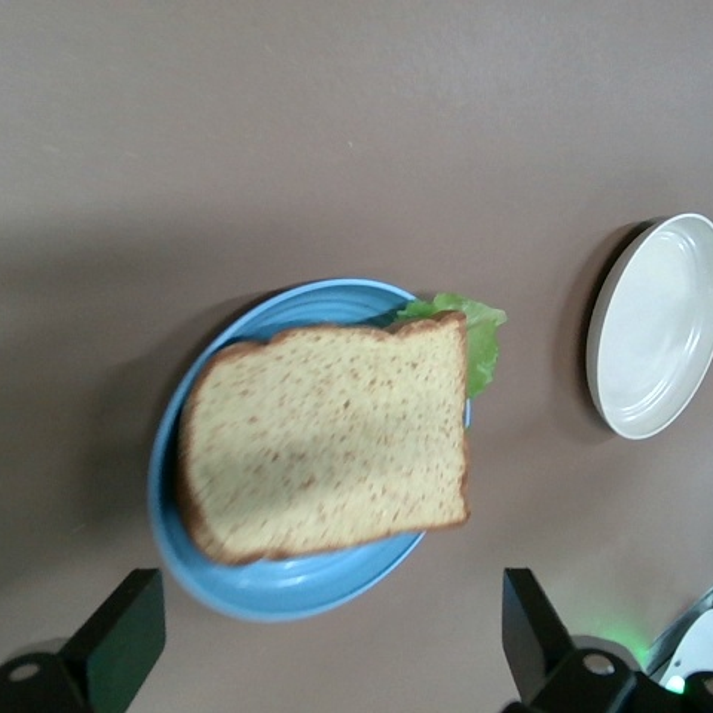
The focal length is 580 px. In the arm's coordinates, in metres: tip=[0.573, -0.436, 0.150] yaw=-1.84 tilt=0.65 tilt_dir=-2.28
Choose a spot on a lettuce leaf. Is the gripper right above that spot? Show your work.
Lettuce leaf: pixel (483, 318)
Where the gripper would land: (189, 422)
Error right in the picture ~ 0.179 m
Error up in the picture ~ 0.020 m
Picture right, in the arm's axes = (cos(yaw), sin(yaw)) = (cos(-1.84), sin(-1.84)) = (-0.266, -0.964)
Picture up, in the arm's axes = (-sin(yaw), cos(yaw)) = (0.964, -0.266)
Move = error right * picture right + error up * picture up = 0.179 * (-0.266, -0.964) + 0.020 * (0.964, -0.266) = (-0.028, -0.178) m
New position = tip + move = (0.573, -0.436) + (-0.028, -0.178) = (0.545, -0.614) m
Length of the move = sqrt((-0.028)**2 + (-0.178)**2) = 0.180 m
Lined up (within 0.02 m)? 0.180 >= 0.02, so no
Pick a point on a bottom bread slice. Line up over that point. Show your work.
Bottom bread slice: pixel (323, 444)
Where the gripper would land: (189, 422)
Error right in the picture ~ 0.064 m
Error up in the picture ~ -0.028 m
Picture right, in the arm's axes = (cos(yaw), sin(yaw)) = (cos(-1.84), sin(-1.84)) = (-0.266, -0.964)
Picture up, in the arm's axes = (-sin(yaw), cos(yaw)) = (0.964, -0.266)
Move = error right * picture right + error up * picture up = 0.064 * (-0.266, -0.964) + (-0.028) * (0.964, -0.266) = (-0.044, -0.054) m
New position = tip + move = (0.573, -0.436) + (-0.044, -0.054) = (0.529, -0.490) m
Length of the move = sqrt((-0.044)**2 + (-0.054)**2) = 0.070 m
Lined up to begin with (within 0.02 m)? 0.070 >= 0.02, so no
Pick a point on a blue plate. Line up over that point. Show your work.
Blue plate: pixel (299, 587)
Where the gripper would land: (189, 422)
Error right in the picture ~ 0.055 m
Error up in the picture ~ -0.132 m
Picture right, in the arm's axes = (cos(yaw), sin(yaw)) = (cos(-1.84), sin(-1.84)) = (-0.266, -0.964)
Picture up, in the arm's axes = (-sin(yaw), cos(yaw)) = (0.964, -0.266)
Move = error right * picture right + error up * picture up = 0.055 * (-0.266, -0.964) + (-0.132) * (0.964, -0.266) = (-0.142, -0.018) m
New position = tip + move = (0.573, -0.436) + (-0.142, -0.018) = (0.431, -0.454) m
Length of the move = sqrt((-0.142)**2 + (-0.018)**2) = 0.143 m
Lined up to begin with (within 0.02 m)? 0.143 >= 0.02, so no
